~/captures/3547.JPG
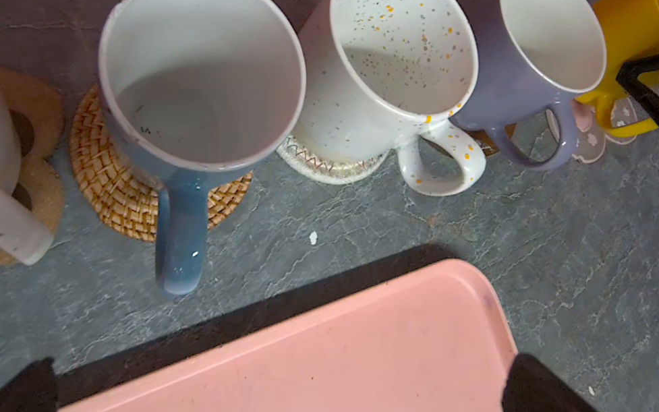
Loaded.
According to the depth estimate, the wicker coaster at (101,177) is 24.1 centimetres from the camera.
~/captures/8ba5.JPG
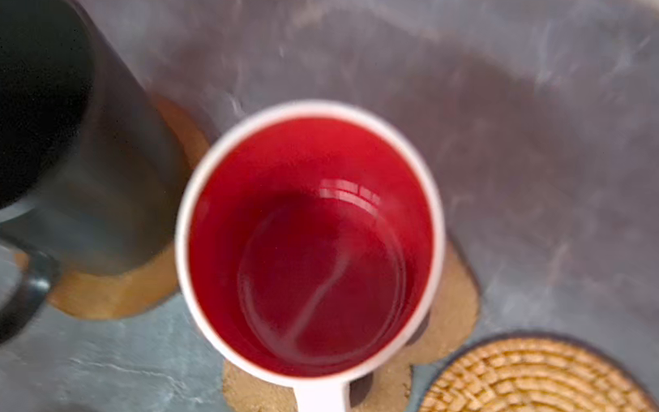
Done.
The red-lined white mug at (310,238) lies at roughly 24.8 centimetres from the camera.
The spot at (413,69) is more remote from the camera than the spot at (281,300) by 3.7 centimetres.
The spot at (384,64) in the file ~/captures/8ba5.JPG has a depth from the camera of 28.0 centimetres.
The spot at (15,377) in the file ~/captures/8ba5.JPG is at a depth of 24.5 centimetres.
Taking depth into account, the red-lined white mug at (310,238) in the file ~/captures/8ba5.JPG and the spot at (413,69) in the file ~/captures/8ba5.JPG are 9.6 centimetres apart.
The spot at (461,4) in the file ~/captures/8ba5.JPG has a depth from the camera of 28.7 centimetres.
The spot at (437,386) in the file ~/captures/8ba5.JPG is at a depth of 23.2 centimetres.
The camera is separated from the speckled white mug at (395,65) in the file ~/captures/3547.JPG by 29.9 centimetres.
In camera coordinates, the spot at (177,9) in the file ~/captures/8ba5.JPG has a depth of 29.5 centimetres.
